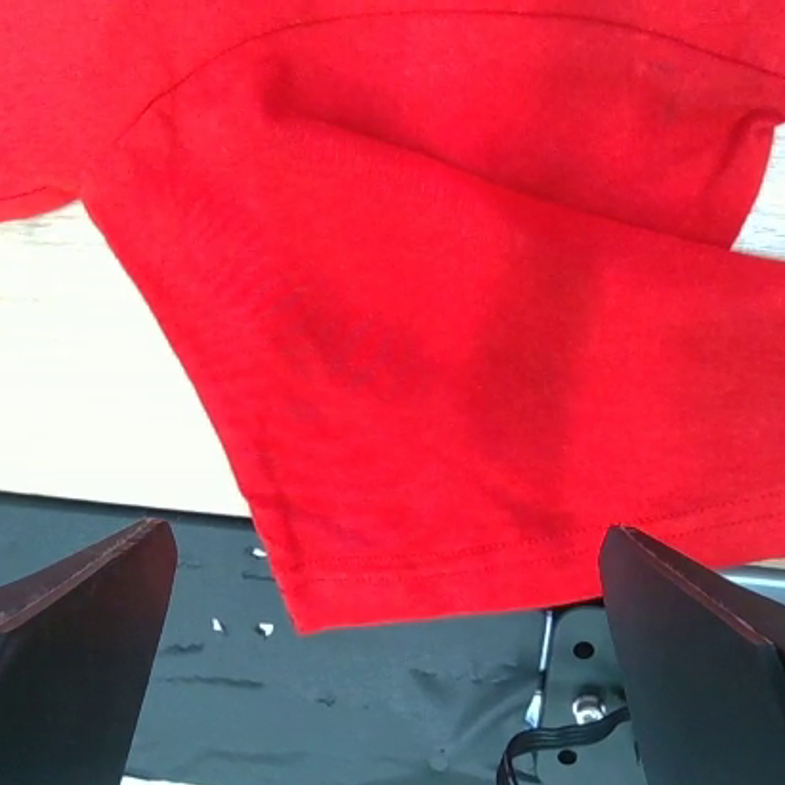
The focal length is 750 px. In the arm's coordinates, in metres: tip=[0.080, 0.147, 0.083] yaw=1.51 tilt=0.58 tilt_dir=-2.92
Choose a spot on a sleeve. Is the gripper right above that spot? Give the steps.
Sleeve: pixel (509, 382)
Spot straight below the gripper: (432, 441)
Error right in the image ≈ 0.021 m
Error up in the image ≈ 0.018 m
Image right, in the arm's axes = (cos(yaw), sin(yaw)) = (cos(1.51), sin(1.51)) = (0.061, 0.998)
Image up, in the arm's axes = (-sin(yaw), cos(yaw)) = (-0.998, 0.061)
Move = error right · image right + error up · image up = 0.021 · (0.061, 0.998) + 0.018 · (-0.998, 0.061) = (-0.017, 0.022) m
Target = tip + move = (0.080, 0.147) + (-0.017, 0.022) = (0.063, 0.169) m
Length of the move = √((-0.017)² + 0.022²) = 0.028 m
Lined up (within 0.02 m)? 0.028 ≥ 0.02, so no
